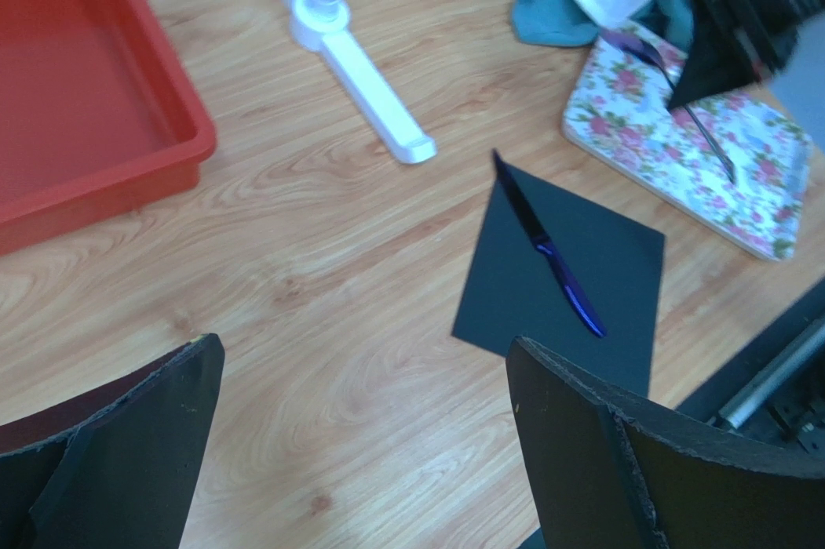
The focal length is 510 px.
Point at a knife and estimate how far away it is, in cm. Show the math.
Pixel: (532, 226)
Edges: (493, 161), (598, 336)
Size in the image = √((598 − 493)² + (336 − 161)²) = 204 px
Actual size ≈ 20.0 cm
Distance from the camera = focal length × actual size / size in the image = 510 × 20.0 / 204 = 50.0 cm
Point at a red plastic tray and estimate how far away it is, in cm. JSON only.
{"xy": [36, 126], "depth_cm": 42.8}
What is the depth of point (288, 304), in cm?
42.6
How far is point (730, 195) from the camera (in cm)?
58.0
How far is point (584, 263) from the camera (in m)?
0.51
